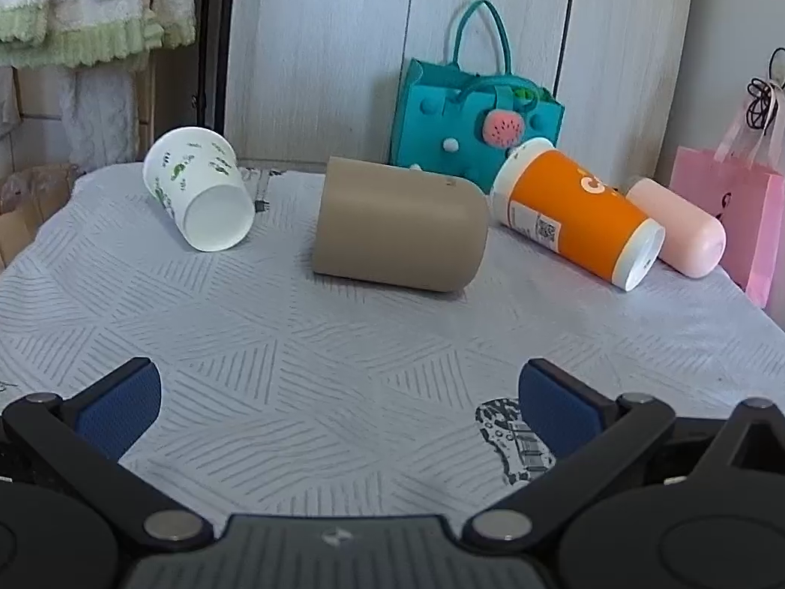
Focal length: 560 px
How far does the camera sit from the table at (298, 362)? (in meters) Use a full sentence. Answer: The distance between the lens and the table at (298, 362) is 0.282 meters.
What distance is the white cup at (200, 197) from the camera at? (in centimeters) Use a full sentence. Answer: In camera coordinates, the white cup at (200, 197) has a depth of 35.6 centimeters.
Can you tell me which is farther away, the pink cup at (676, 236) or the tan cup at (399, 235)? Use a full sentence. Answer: When the pink cup at (676, 236) and the tan cup at (399, 235) are compared by camera distance, the farther is the pink cup.
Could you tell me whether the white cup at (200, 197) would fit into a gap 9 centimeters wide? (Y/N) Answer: Y
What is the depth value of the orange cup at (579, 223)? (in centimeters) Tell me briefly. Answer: The orange cup at (579, 223) sits 40.6 centimeters from the camera.
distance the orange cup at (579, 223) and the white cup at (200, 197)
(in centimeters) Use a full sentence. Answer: The orange cup at (579, 223) and the white cup at (200, 197) are 28.2 centimeters apart.
